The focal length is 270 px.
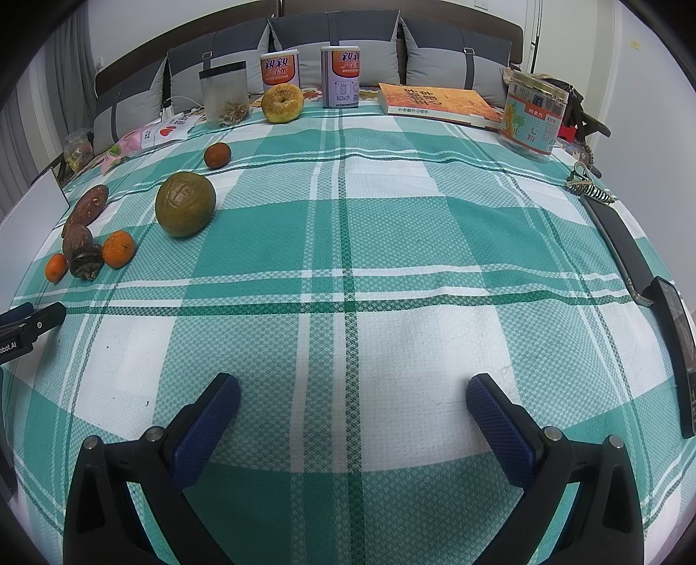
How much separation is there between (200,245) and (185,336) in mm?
73

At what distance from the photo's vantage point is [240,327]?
5.04 inches

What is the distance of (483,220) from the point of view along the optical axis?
179 millimetres

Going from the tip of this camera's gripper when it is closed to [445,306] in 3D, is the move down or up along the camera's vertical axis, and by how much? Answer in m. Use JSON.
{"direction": "up", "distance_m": 0.032}

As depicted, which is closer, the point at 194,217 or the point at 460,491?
the point at 460,491

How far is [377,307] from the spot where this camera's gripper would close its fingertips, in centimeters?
3.5

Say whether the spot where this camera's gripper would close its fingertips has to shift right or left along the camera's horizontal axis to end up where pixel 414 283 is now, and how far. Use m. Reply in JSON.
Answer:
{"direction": "right", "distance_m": 0.033}

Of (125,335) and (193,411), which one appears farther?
(125,335)

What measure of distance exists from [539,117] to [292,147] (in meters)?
0.330

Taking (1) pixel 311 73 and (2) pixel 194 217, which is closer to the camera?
(2) pixel 194 217

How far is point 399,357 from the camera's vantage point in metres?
0.119

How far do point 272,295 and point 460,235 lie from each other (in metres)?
0.126

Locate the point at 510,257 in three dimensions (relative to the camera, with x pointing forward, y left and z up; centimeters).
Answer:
(15.7, -10.7, 2.8)

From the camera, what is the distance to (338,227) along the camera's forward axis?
0.564 feet

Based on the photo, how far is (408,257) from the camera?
0.509ft

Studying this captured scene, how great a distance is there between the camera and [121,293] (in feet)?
0.464

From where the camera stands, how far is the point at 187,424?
0.067 meters

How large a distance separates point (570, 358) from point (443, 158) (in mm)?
227

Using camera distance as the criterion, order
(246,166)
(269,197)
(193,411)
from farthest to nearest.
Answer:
1. (246,166)
2. (269,197)
3. (193,411)

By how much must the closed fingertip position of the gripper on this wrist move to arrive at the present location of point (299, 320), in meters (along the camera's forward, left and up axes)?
(0.001, 0.027, 0.026)

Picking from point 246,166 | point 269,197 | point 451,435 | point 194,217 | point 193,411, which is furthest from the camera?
point 246,166

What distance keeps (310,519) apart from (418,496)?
43 millimetres

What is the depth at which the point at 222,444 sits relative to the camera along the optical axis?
0.093 metres

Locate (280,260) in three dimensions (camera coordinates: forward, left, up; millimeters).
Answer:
(155, 43, 23)

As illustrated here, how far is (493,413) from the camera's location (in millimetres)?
81

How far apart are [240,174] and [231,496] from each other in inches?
10.20

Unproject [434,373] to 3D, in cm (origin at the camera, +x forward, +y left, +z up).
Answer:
(11.3, -3.7, -3.4)
